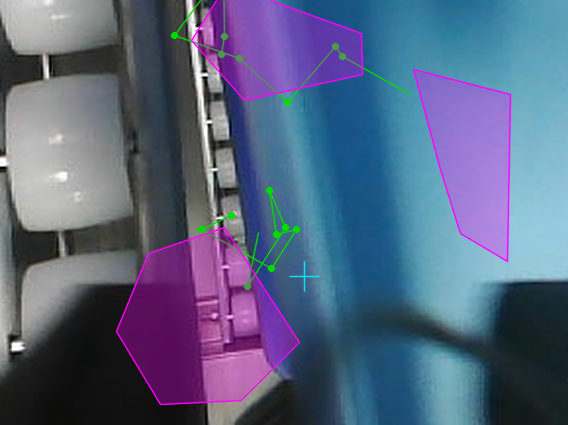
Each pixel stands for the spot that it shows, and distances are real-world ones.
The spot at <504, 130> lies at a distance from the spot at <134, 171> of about 84 millimeters.
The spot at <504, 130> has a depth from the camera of 211 millimeters.
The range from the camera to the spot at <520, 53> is 208 millimeters.
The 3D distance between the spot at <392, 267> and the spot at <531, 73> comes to 53 millimeters.
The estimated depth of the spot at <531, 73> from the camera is 209 millimeters.
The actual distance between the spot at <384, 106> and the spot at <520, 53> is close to 32 millimeters.
